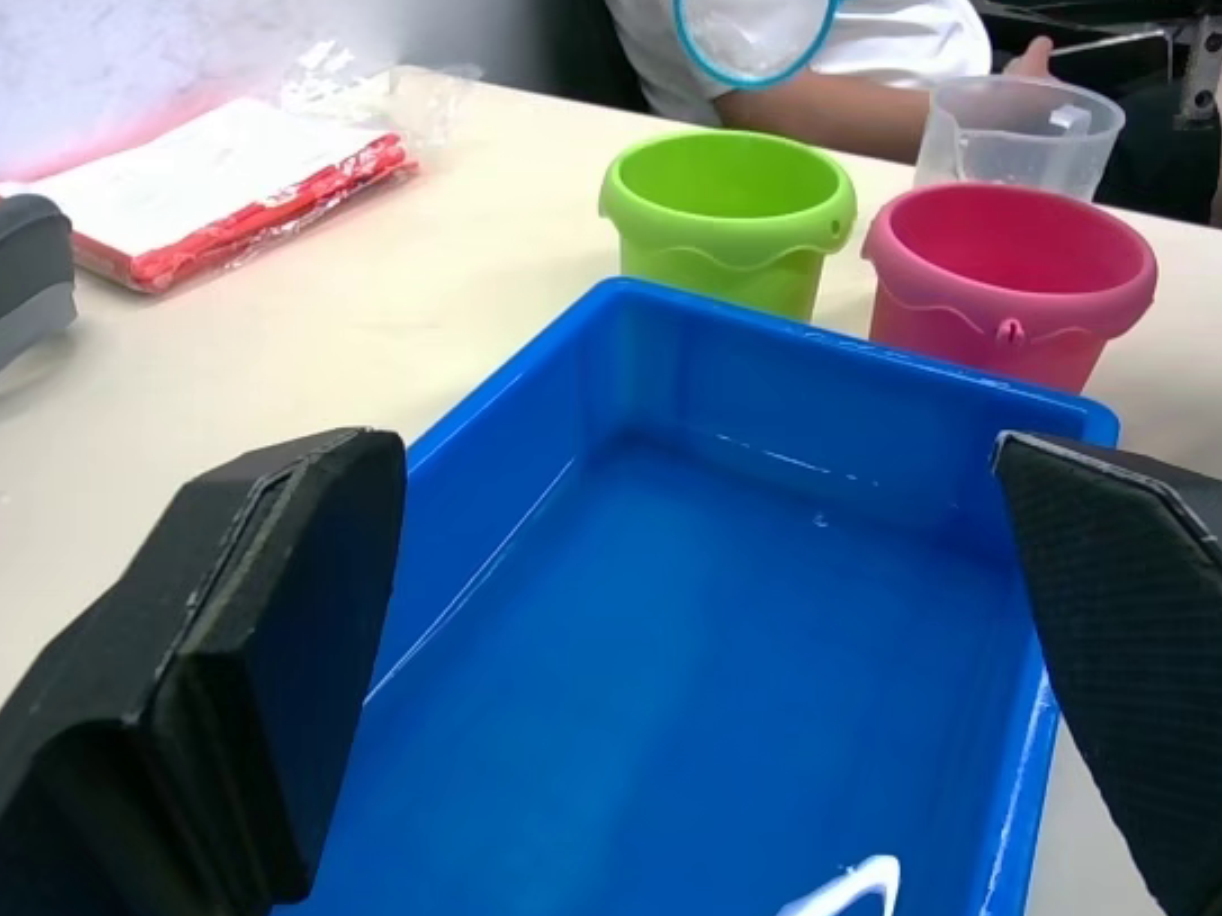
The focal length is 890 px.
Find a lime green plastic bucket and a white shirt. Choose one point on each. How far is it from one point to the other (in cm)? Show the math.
Lime green plastic bucket: pixel (719, 183), depth ≈ 44.5 cm
White shirt: pixel (919, 37), depth ≈ 81.3 cm
Difference in the image plane ≈ 34.8 cm
Depth difference = 81.3 - 44.5 = 36.8 cm
Distance = √(difference in the image plane² + depth difference²) = √(34.8² + 36.8²) = 50.6 cm
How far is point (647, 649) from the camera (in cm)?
29.9
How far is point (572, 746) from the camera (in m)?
0.268
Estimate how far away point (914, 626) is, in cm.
30.9
